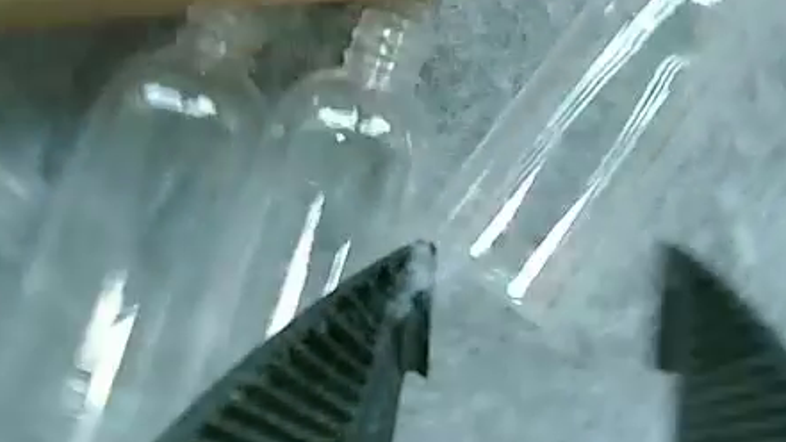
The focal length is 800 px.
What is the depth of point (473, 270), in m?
0.208
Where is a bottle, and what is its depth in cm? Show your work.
Pixel: (107, 341)
Endpoints: (47, 212), (226, 280)
Size in pixels = √((226 − 47)² + (280 − 212)²) = 191 px
True size ≈ 4.9 cm
Distance from the camera = focal length × true size ÷ size in pixels = 800 × 4.9 ÷ 191 = 20.5 cm
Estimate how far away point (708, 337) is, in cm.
10.3
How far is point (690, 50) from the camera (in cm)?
21.7
